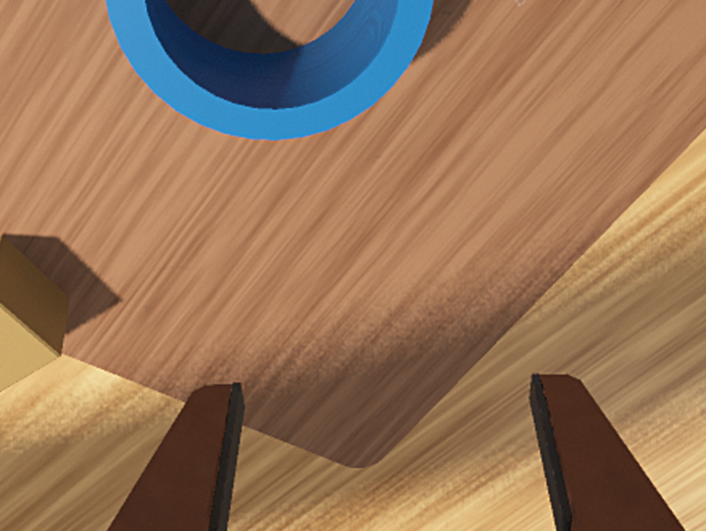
**Question:** Does pixel (653,294) or pixel (552,31) sit farther from the camera?
**Answer:** pixel (653,294)

**Question:** Find the distance between pixel (94,383) and the camera.
**Answer:** approximately 39.4 cm

**Question:** Estimate how far from the lens pixel (510,71) is.
**Answer:** approximately 34.0 cm

**Question:** Which one's nearer, pixel (20,110) or pixel (273,255)?
**Answer:** pixel (20,110)

**Question:** Pixel (95,375) closer than 60 cm to the lens? Return a boolean.
**Answer:** true

**Question:** What's the 3D distance pixel (653,294) to pixel (20,110)?
**Answer:** approximately 29.7 cm

